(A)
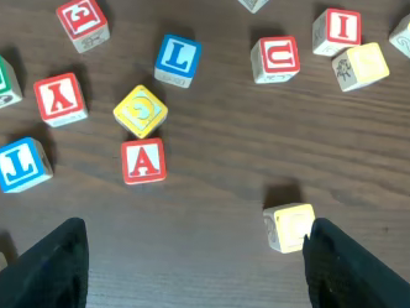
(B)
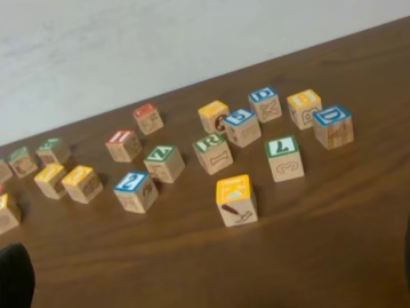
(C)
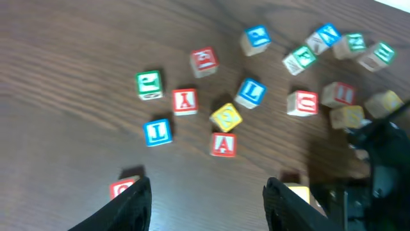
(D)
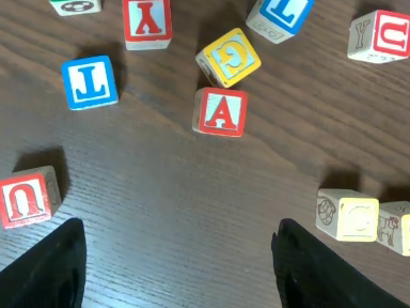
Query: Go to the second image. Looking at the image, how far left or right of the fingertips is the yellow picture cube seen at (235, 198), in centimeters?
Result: 2.2 right
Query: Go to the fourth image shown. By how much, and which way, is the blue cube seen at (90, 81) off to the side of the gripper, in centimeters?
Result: 5.4 left
